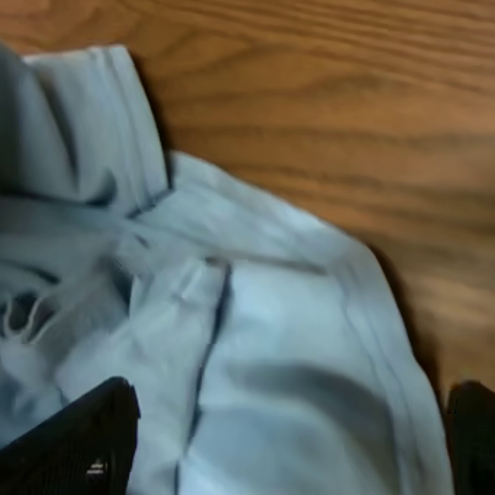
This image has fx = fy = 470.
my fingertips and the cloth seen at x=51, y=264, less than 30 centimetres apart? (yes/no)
Yes.

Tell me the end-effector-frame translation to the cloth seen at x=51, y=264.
Left by 10.1 centimetres, then down by 2.3 centimetres, then forward by 10.0 centimetres.

